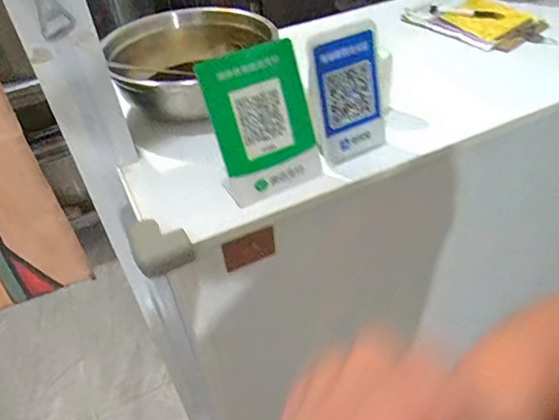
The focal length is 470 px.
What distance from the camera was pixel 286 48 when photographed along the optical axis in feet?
1.719

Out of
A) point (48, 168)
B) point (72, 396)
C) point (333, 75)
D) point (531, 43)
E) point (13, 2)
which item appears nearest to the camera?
point (13, 2)

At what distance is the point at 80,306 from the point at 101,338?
13.7 centimetres

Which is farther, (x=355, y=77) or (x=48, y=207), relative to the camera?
(x=48, y=207)

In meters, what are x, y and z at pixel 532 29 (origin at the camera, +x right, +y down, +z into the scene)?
(0.475, -0.338, 0.886)

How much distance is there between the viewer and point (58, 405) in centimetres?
166.5

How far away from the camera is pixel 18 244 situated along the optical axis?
0.677 metres

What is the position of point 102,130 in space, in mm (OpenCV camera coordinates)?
(-216, -98, 579)

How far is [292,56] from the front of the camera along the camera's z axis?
52.8 cm

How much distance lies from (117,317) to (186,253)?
4.417 ft

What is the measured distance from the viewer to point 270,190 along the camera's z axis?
549mm

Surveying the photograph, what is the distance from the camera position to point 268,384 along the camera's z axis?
70.4cm

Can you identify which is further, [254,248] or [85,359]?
[85,359]

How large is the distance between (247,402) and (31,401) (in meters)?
1.313

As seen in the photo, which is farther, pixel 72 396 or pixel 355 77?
pixel 72 396

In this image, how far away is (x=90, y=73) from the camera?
0.534 meters

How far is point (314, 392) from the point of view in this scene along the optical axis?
7.09 inches

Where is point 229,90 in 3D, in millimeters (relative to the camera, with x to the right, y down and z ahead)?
(-55, -130, 511)

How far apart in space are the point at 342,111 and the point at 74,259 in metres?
0.454

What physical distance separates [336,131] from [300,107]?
5.8 centimetres

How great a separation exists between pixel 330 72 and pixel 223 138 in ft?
0.499

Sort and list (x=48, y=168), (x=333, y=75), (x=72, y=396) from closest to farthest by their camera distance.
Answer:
(x=333, y=75) → (x=48, y=168) → (x=72, y=396)

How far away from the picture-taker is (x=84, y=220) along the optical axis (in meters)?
0.692
